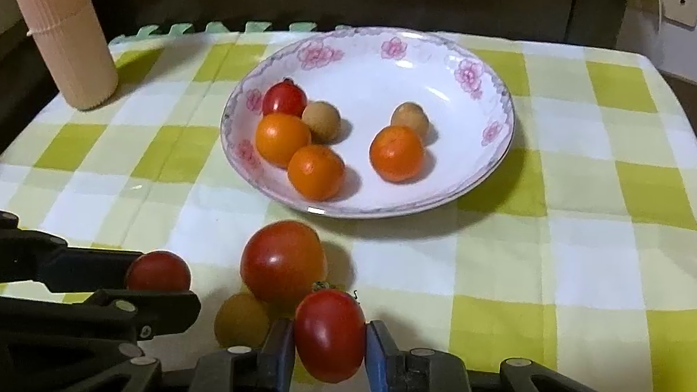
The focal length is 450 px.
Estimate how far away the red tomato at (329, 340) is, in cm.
14.8
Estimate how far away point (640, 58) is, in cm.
30.6
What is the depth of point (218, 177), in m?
0.291
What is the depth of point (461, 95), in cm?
29.2
